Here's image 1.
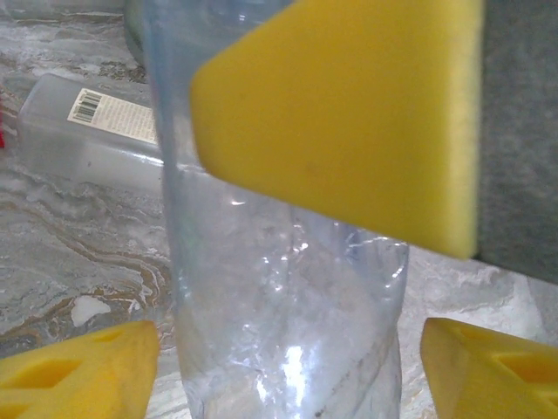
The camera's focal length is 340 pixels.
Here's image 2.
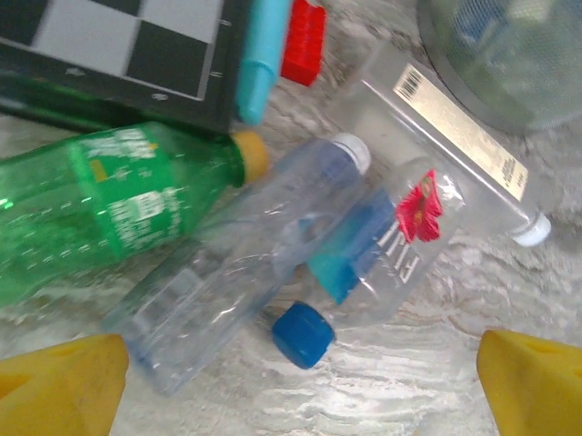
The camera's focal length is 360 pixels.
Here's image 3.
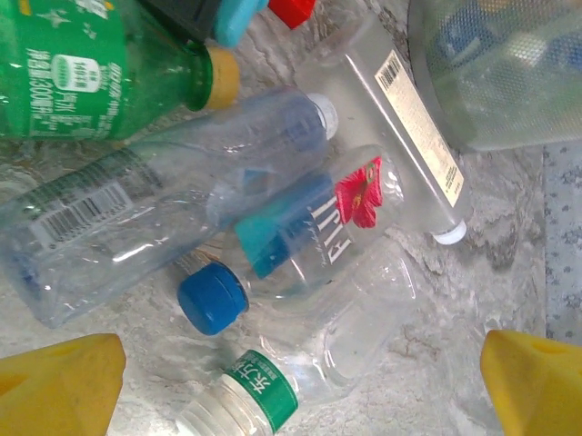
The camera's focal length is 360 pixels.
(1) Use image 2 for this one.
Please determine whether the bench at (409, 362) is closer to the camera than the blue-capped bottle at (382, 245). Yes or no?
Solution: No.
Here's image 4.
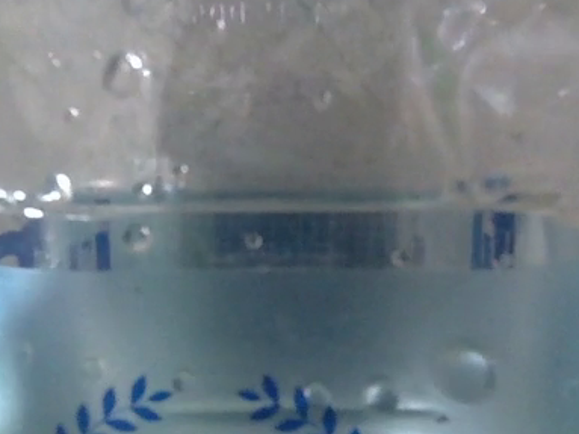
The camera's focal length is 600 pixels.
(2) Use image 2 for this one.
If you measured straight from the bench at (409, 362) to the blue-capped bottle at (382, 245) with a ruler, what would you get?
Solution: Straight-line distance, the bench at (409, 362) to the blue-capped bottle at (382, 245): 106 millimeters.
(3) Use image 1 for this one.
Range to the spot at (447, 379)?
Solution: The camera is separated from the spot at (447, 379) by 79 millimeters.
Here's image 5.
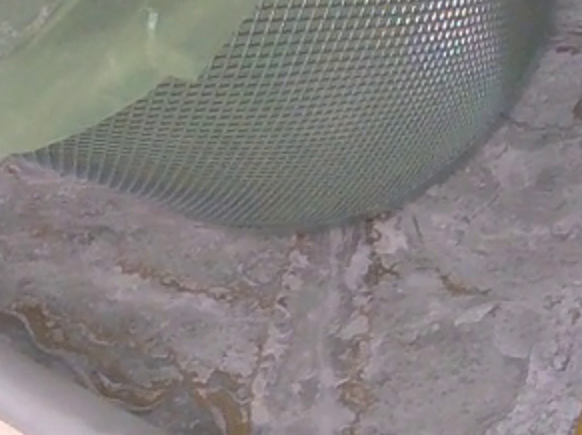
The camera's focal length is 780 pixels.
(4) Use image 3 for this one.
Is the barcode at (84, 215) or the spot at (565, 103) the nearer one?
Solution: Of the barcode at (84, 215) and the spot at (565, 103), the camera is closer to the barcode at (84, 215).
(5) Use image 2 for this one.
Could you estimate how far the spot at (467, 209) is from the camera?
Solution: The distance between the lens and the spot at (467, 209) is 274 millimeters.
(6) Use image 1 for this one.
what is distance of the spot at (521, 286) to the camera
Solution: From where the picture was taken, the spot at (521, 286) is about 430 millimeters away.
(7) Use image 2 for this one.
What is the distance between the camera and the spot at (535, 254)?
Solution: From the lens, the spot at (535, 254) is about 338 millimeters away.
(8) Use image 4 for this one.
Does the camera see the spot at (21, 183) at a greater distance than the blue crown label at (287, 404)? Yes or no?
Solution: Yes.
